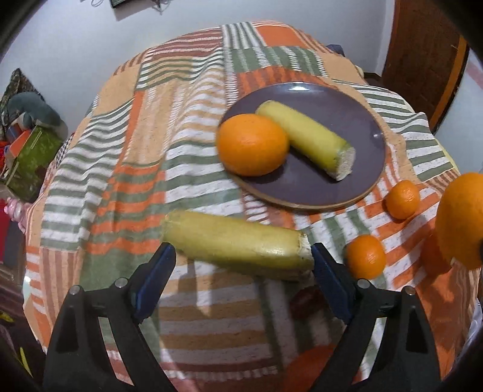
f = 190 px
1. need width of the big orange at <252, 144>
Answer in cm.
Around 6 cm
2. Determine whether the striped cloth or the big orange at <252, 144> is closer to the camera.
The big orange
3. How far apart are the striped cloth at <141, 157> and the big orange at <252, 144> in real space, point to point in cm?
Around 16 cm
